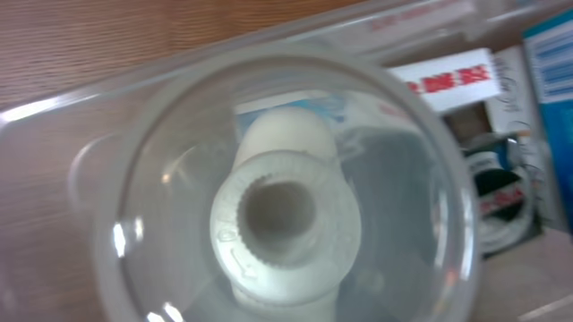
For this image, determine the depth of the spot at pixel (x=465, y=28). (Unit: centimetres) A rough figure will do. 18 centimetres
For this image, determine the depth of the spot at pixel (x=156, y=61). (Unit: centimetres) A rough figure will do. 17 centimetres
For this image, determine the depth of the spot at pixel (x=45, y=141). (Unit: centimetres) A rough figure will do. 16 centimetres
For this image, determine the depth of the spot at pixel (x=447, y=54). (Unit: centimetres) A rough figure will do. 18 centimetres
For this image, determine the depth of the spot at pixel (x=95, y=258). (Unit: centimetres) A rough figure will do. 16 centimetres
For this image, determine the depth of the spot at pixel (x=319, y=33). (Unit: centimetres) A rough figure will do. 17 centimetres
